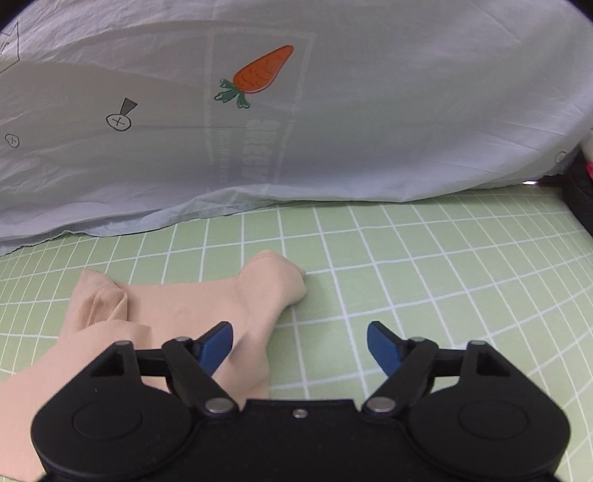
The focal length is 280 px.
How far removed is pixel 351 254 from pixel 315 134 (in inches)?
4.71

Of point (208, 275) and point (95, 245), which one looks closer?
point (208, 275)

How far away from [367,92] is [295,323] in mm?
206

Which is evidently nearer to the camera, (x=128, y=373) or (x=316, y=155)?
(x=128, y=373)

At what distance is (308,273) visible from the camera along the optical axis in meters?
0.237

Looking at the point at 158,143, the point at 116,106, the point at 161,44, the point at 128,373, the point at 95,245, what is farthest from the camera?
the point at 95,245

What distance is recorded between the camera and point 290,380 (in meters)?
0.173

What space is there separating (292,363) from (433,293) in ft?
0.434

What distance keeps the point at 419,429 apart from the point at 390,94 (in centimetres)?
25.5

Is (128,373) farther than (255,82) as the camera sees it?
No

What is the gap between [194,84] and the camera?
18.3 centimetres

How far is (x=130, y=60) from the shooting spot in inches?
5.81

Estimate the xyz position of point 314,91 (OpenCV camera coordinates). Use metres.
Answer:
(0.010, -0.142, 0.207)

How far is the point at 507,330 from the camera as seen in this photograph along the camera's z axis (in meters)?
0.186

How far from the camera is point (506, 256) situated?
0.245 meters

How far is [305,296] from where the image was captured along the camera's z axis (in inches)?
8.69

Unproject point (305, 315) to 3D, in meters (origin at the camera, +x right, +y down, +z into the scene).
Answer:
(0.002, 0.045, 0.208)

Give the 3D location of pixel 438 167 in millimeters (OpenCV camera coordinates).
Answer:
(157, -104, 281)

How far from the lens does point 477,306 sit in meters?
0.205

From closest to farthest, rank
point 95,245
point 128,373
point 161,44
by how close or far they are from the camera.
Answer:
point 128,373 → point 161,44 → point 95,245

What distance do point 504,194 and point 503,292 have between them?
21.0cm

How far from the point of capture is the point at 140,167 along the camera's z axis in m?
0.251

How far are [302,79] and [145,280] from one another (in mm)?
229
